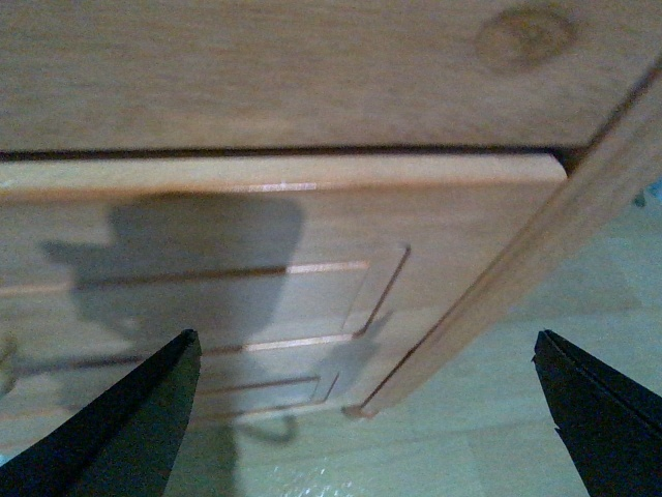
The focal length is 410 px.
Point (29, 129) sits 3.4 in from the camera.
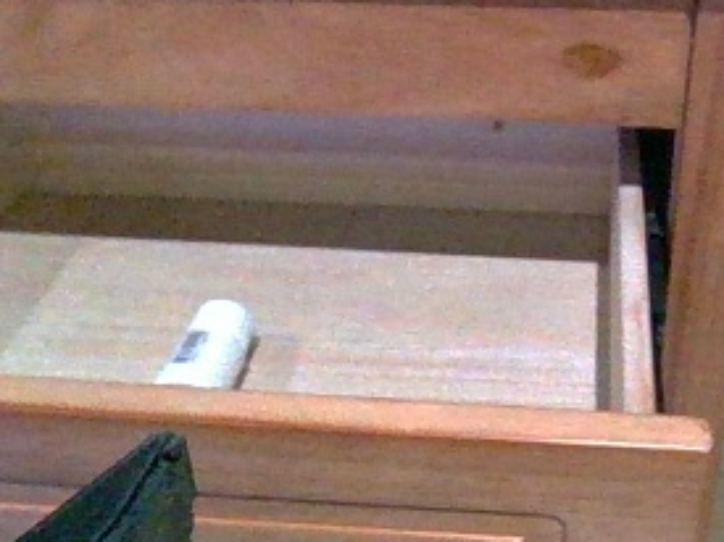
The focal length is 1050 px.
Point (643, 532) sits 11.8 in from the camera.
